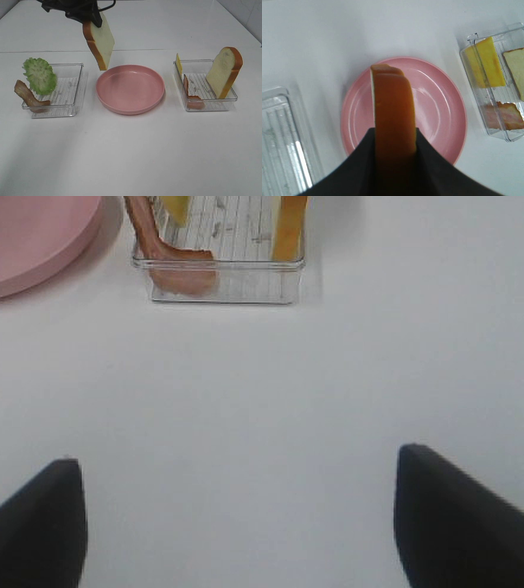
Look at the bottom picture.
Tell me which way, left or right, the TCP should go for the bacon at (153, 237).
left
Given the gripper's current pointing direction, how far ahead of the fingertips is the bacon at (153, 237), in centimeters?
36.7
